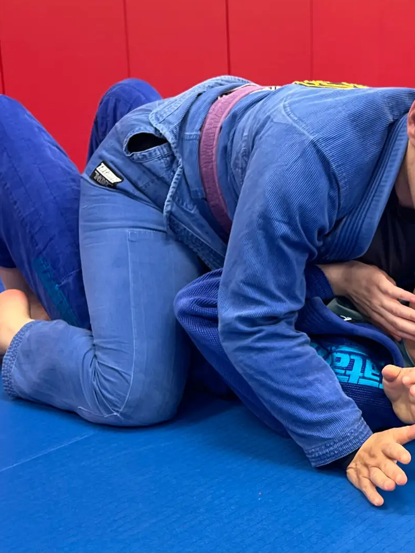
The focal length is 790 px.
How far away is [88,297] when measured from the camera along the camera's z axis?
4.41 ft

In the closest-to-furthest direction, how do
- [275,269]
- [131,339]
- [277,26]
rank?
1. [275,269]
2. [131,339]
3. [277,26]

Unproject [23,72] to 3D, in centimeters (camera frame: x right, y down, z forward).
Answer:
(-67, -74, 289)

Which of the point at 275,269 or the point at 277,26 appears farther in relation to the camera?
the point at 277,26

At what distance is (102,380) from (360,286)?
16.9 inches

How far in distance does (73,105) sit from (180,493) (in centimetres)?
224

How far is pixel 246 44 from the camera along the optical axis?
3594 mm

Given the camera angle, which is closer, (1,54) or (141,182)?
(141,182)

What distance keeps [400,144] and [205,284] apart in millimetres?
372

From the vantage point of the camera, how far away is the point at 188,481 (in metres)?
1.11

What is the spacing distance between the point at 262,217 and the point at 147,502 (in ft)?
1.34

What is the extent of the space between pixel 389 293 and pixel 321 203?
0.20 meters

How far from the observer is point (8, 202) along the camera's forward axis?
1.43m

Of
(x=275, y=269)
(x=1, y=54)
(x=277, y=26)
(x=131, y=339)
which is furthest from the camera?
(x=277, y=26)

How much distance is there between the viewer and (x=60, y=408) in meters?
1.35

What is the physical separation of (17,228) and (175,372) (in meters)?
0.40

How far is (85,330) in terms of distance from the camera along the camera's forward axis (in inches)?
54.0

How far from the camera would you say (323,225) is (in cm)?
103

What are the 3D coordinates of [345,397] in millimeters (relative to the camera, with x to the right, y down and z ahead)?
(188, 163, 1078)

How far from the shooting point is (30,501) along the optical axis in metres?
1.08

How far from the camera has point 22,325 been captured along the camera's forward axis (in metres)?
1.46

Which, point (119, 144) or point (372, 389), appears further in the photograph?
point (119, 144)

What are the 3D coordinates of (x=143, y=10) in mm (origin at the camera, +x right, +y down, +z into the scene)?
(-258, -1075, 3175)
